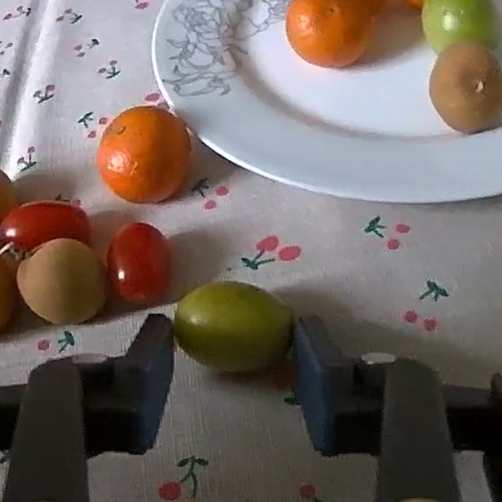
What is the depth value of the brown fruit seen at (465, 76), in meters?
Roughly 0.189m.
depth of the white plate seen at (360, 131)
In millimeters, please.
Roughly 211mm.
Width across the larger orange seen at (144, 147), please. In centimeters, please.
Roughly 3.2cm.
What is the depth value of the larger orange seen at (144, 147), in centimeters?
Roughly 20.4cm.
